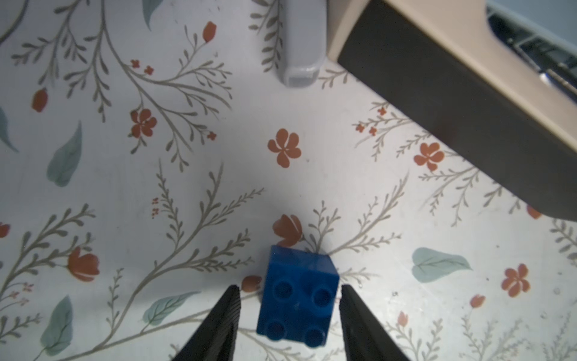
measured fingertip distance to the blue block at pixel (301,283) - 16 millimeters
